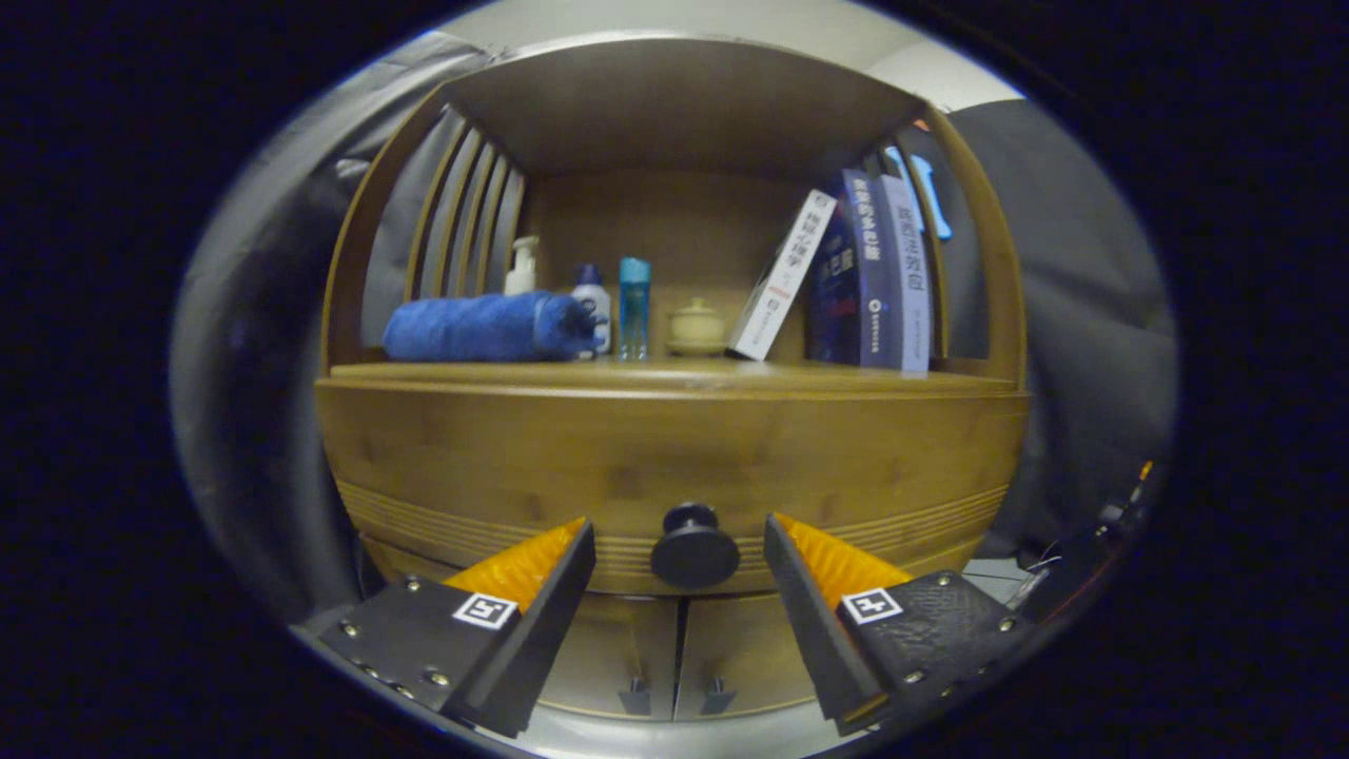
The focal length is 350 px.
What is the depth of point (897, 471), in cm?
16.1
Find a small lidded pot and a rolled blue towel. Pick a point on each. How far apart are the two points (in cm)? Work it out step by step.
Small lidded pot: at (696, 327), depth ≈ 39.8 cm
Rolled blue towel: at (485, 327), depth ≈ 20.6 cm
Gap in the image plane ≈ 15.6 cm
Depth gap = 39.8 − 20.6 = 19.2 cm
Straight-line distance = √(gap in the image plane² + depth gap²) = √(15.6² + 19.2²) = 24.7 cm
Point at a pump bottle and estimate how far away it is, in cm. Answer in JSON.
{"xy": [521, 267], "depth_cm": 39.1}
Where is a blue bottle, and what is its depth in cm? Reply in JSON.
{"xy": [634, 309], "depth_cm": 41.4}
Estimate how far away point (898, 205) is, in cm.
25.2
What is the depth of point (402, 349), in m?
0.20
